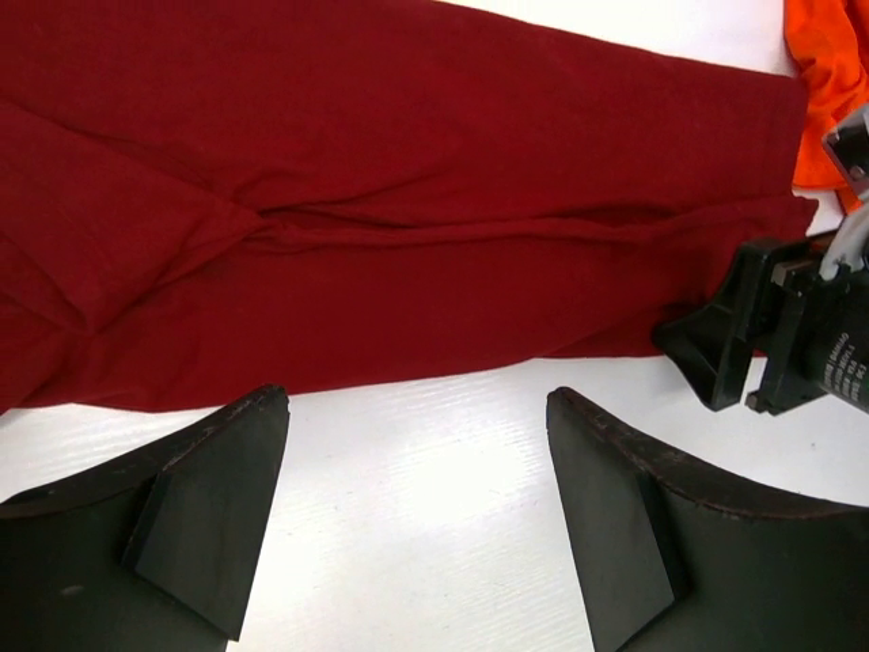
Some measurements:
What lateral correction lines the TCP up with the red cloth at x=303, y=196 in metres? 0.066 metres left.
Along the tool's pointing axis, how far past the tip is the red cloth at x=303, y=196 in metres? Approx. 0.155 metres.
